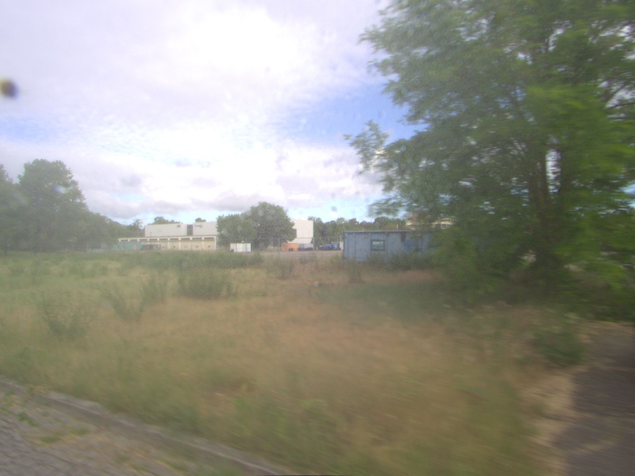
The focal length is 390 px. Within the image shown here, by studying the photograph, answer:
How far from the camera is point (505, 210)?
21.2 ft

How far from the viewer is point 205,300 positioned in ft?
32.2

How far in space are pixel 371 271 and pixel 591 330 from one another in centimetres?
991

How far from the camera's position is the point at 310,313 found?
7710 millimetres

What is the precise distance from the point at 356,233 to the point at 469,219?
12.0 meters

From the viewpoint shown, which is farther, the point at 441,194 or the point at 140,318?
the point at 140,318

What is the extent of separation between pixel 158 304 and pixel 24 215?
46.6 m

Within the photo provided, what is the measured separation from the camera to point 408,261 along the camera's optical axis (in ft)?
47.8

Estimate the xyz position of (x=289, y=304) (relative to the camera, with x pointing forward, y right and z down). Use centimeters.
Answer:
(831, -60, 137)

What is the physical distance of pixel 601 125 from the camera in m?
4.43

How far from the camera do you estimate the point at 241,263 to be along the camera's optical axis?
747 inches

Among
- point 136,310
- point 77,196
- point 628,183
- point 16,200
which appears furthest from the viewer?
point 77,196

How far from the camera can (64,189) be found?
44686 mm

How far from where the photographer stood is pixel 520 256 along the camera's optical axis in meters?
7.53

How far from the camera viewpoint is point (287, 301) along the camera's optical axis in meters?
9.15

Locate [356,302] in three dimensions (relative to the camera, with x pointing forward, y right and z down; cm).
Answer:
(848, 86, 136)

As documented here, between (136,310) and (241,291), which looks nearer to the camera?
(136,310)

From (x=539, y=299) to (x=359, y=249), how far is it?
11462 mm

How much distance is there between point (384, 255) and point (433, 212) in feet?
35.2

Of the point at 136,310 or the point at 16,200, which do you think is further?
the point at 16,200

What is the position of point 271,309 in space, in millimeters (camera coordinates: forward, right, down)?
(7704, -914, 1372)

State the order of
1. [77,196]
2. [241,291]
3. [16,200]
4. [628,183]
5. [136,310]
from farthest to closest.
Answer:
[77,196] > [16,200] > [241,291] > [136,310] > [628,183]

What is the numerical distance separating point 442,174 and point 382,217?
1.28 m
